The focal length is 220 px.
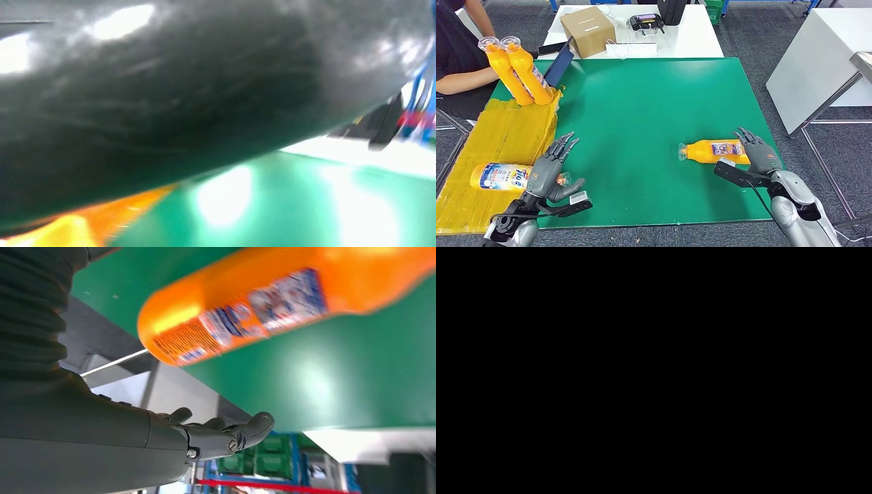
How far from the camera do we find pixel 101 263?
0.24m

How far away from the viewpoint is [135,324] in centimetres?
32.2
